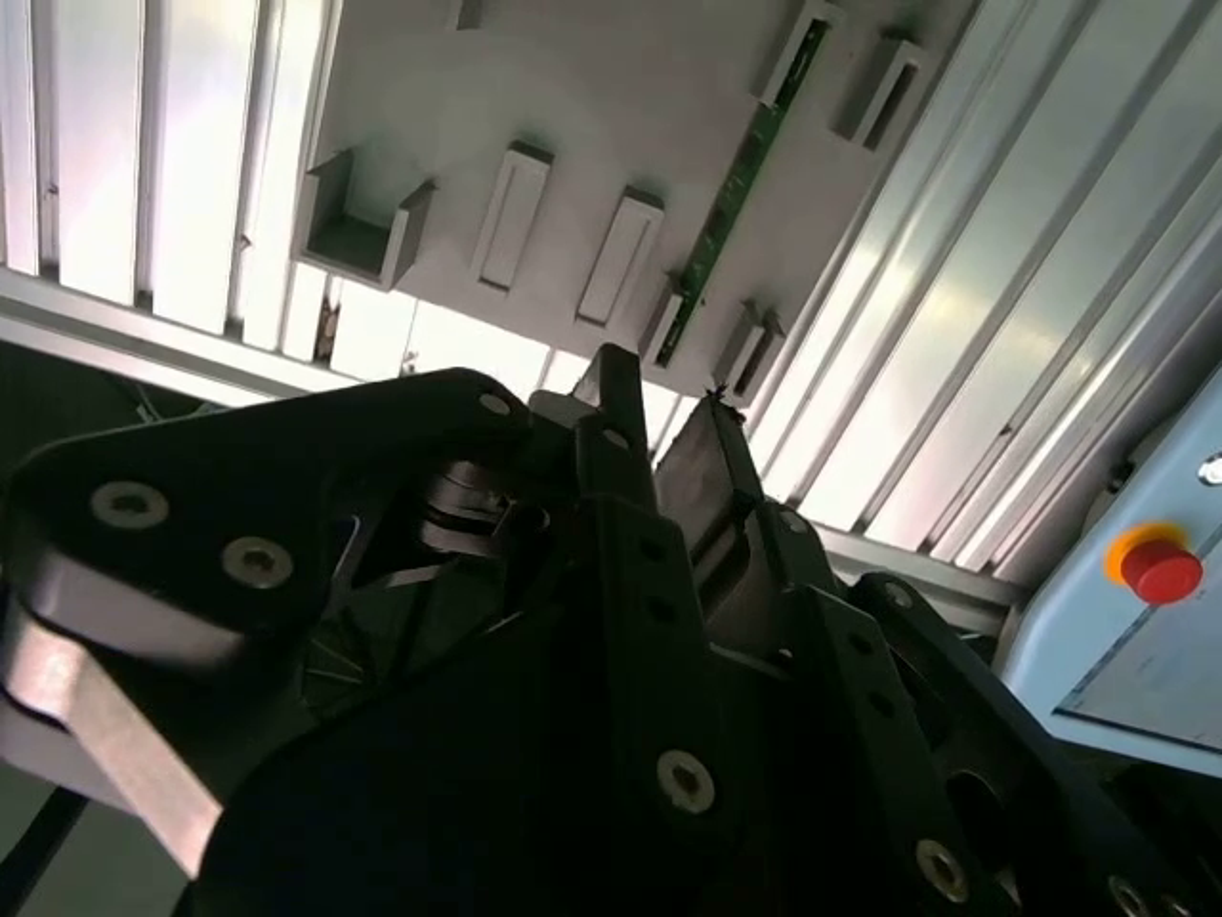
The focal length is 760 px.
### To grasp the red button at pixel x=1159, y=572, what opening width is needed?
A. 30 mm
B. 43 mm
A.

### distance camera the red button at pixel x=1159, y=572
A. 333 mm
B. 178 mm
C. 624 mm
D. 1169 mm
A.

